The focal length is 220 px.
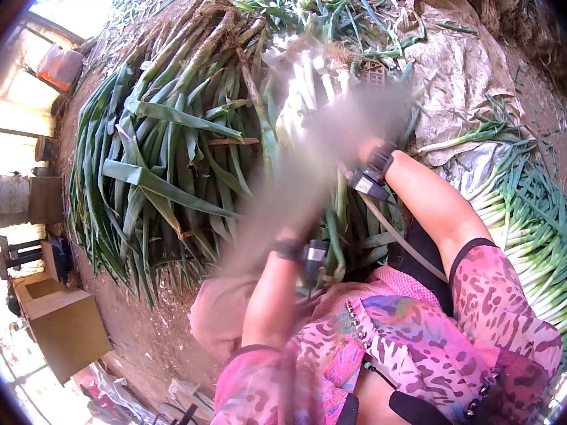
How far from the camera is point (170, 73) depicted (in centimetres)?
44.4

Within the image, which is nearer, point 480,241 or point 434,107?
point 480,241

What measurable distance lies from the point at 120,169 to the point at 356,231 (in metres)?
0.622

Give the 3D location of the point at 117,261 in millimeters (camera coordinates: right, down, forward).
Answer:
(-465, 134, 469)

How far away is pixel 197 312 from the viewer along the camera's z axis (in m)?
0.387

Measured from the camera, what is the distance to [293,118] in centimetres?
52.0

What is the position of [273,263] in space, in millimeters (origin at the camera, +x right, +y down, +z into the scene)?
(-17, 87, 363)

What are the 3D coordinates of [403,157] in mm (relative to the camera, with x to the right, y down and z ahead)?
(180, -83, 286)

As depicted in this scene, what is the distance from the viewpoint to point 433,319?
0.182 meters

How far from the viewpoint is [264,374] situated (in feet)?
0.675

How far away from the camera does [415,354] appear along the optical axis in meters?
0.164

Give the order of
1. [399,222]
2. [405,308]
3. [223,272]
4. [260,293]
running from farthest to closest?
[223,272] → [399,222] → [260,293] → [405,308]

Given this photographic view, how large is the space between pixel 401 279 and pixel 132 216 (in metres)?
0.630

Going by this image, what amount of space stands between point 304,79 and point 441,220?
50.7 cm

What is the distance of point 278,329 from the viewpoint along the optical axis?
0.322 m

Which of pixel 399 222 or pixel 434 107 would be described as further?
pixel 434 107

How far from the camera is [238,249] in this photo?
608mm

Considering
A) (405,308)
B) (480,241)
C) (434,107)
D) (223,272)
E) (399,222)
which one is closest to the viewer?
(480,241)

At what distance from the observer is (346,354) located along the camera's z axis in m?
0.202

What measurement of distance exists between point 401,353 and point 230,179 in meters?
0.499

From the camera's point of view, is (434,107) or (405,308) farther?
(434,107)

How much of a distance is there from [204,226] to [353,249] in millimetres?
418

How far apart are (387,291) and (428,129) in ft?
2.381
